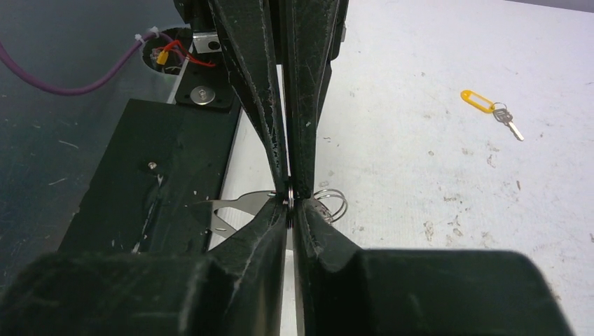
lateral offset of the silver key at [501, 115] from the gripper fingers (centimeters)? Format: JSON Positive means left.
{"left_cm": -29.0}
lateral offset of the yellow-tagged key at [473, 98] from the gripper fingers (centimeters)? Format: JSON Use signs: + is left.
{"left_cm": -25.6}
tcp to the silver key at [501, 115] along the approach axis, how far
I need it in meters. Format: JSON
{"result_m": 0.241}
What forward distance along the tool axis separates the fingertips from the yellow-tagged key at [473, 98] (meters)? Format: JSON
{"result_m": 0.268}
